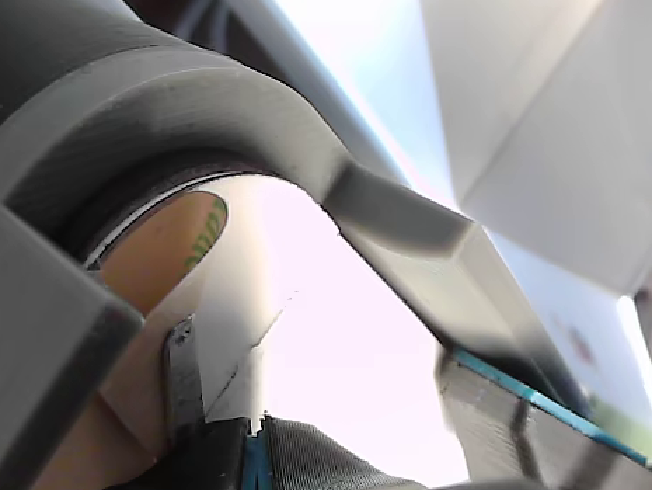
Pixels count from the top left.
the surface at (471, 257) camera distance: 12.6 centimeters.
viewer distance to the surface at (146, 86): 10.4 centimeters.
range the surface at (471, 257) to the surface at (146, 86): 4.9 centimeters.
